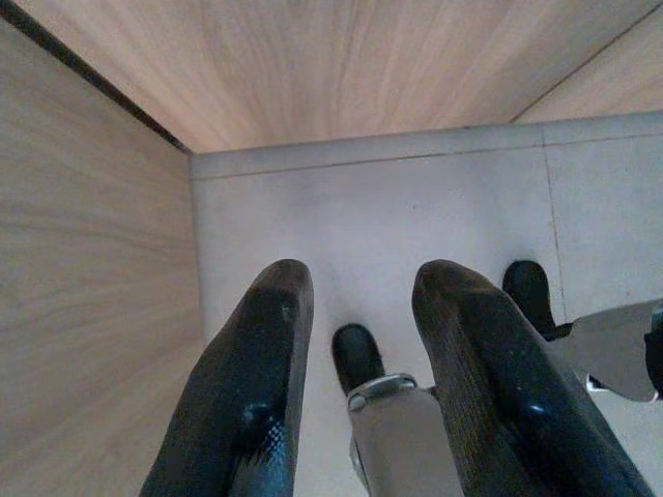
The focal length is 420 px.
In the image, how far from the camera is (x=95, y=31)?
29.3 cm

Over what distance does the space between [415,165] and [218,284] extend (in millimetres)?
356

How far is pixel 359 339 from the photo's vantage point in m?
0.627

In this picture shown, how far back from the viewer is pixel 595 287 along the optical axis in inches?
26.05

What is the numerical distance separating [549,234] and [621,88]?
0.227 meters

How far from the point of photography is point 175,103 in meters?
0.427

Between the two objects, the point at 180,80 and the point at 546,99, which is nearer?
the point at 180,80

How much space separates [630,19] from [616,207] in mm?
391

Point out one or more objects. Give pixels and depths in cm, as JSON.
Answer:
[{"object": "pale tile floor", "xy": [415, 207], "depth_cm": 65.4}]

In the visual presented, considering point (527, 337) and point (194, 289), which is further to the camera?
point (194, 289)

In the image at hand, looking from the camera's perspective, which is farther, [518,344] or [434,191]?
[434,191]

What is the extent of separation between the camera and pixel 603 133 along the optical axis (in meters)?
0.662

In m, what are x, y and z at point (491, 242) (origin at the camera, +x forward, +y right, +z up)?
(0.657, 0.247, 0.006)

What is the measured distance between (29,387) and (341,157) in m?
0.490

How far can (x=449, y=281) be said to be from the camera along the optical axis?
8.5 cm

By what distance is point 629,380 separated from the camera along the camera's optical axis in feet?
1.262

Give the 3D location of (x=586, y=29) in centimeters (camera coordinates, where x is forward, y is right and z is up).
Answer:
(36.4, 22.1, 19.0)

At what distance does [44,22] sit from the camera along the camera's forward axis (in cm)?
27.5
